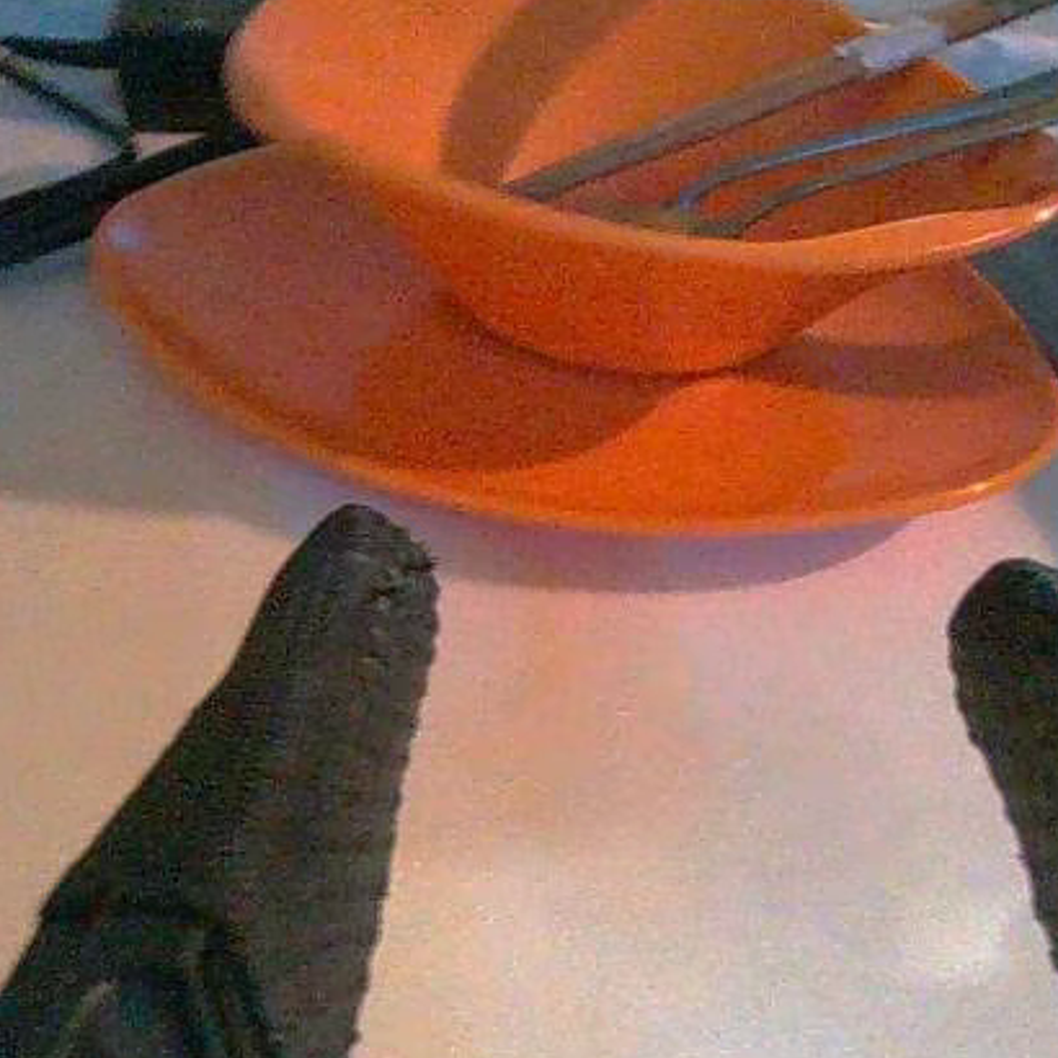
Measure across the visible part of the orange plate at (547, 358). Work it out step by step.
True span ≈ 20.5 cm
Edges: (99, 281), (1055, 446)
Apparent span = √((1055 - 99)² + (446 - 281)²) = 970 px
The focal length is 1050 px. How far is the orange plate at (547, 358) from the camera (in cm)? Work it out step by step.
Distance from the camera = focal length · true span / apparent span = 1050 · 20.5 / 970 = 22.2 cm
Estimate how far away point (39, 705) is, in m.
0.162
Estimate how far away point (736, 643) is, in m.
0.187
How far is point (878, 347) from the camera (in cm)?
25.6
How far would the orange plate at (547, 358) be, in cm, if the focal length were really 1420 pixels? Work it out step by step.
Distance from the camera = focal length · true span / apparent span = 1420 · 20.5 / 970 = 30.0 cm
